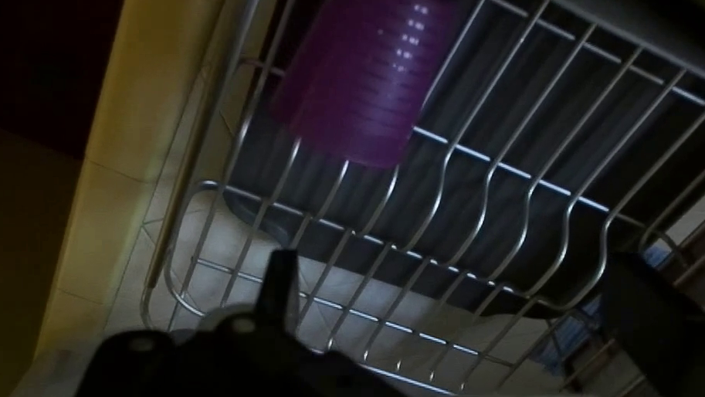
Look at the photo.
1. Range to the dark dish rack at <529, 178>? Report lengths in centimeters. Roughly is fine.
37 centimeters
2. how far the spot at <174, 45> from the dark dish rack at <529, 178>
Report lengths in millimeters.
245 millimeters
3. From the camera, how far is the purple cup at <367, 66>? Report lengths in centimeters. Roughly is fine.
29 centimeters
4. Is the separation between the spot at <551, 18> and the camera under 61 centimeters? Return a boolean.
true
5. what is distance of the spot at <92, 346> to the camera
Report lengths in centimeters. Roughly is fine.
54 centimeters
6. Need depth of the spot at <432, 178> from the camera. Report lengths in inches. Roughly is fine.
15 inches
